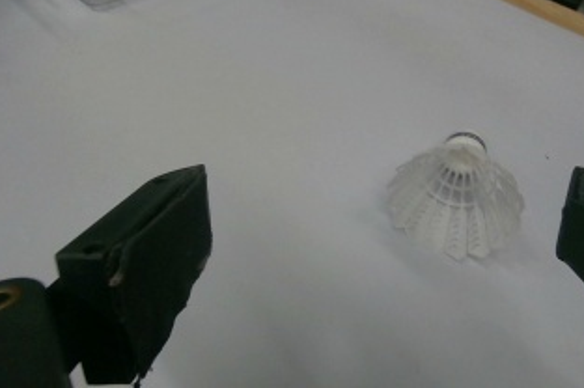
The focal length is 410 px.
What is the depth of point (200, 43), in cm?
31.5
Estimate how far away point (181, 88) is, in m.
0.280
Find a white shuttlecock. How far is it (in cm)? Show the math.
Pixel: (458, 204)
Edges: (417, 157), (493, 247)
Apparent span = √((493 - 417)² + (247 - 157)²) = 118 px
Physical span ≈ 7.1 cm
Depth = focal length · physical span / apparent span = 410 · 7.1 / 118 = 24.7 cm
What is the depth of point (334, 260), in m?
0.207
